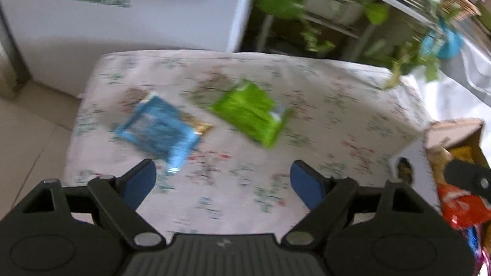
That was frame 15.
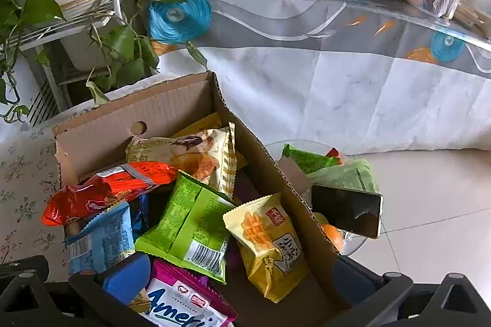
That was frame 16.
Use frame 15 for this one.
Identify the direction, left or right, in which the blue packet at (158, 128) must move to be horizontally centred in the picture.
Right.
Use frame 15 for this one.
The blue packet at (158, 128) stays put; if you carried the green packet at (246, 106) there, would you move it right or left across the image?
Left.
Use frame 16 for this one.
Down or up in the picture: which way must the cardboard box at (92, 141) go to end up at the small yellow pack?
Down.
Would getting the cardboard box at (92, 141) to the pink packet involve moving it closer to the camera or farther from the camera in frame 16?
Closer.
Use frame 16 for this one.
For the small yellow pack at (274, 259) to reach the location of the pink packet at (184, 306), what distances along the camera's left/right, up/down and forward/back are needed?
Left by 6.4 cm, down by 2.4 cm, back by 4.0 cm.
